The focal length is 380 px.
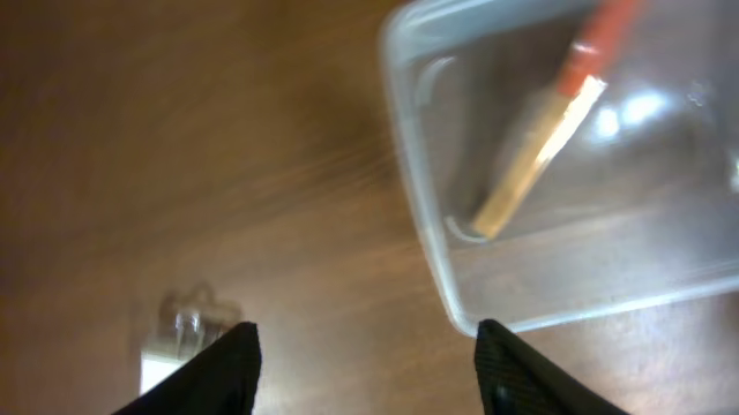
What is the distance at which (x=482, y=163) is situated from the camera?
0.291 metres

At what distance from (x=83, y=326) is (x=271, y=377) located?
17.7 centimetres

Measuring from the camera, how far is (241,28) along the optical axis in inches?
10.76

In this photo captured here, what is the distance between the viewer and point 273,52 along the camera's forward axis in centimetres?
27.6

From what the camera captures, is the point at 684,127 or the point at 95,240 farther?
the point at 95,240

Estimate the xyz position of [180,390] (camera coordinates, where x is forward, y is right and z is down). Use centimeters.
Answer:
(6.1, -3.1, 3.0)

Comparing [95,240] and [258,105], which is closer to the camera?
[258,105]

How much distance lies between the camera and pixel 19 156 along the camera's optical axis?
0.991 ft

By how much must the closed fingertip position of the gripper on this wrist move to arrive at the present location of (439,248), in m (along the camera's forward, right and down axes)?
(0.214, 0.057, -0.001)

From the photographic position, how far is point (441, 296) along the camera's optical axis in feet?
1.048

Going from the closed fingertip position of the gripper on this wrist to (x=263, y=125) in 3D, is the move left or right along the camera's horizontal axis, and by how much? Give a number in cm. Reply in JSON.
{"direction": "left", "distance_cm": 8.2}

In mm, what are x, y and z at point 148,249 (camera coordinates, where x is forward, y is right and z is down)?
(318, -190, 35)

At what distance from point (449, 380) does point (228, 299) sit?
211mm

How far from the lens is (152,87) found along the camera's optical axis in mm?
285

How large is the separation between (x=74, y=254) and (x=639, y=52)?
479mm

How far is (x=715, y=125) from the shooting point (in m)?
0.279

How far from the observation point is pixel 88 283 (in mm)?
328

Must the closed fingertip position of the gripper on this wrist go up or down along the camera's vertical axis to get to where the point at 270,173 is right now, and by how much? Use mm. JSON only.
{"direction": "up", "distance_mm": 62}

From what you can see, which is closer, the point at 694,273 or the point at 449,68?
the point at 449,68

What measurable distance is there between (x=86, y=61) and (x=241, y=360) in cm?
31.1

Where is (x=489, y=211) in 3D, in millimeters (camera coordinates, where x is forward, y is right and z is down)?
(300, 95, 2)

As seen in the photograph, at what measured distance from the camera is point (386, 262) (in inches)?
12.34

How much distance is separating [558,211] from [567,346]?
0.408 ft

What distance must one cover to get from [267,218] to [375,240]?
0.298ft

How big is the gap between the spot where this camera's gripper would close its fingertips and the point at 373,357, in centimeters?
26.1
